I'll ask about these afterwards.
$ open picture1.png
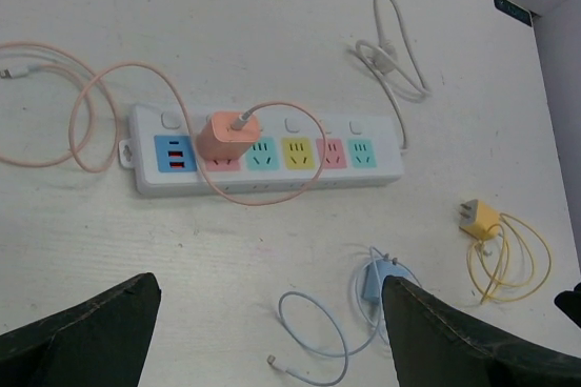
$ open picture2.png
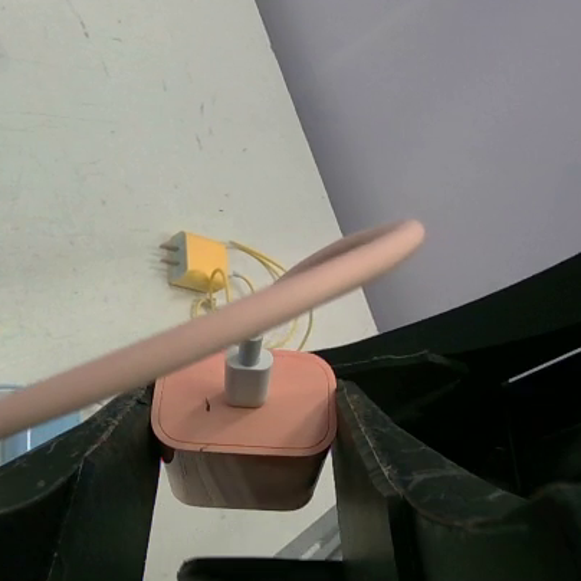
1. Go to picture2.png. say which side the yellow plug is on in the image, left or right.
left
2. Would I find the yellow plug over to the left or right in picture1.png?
right
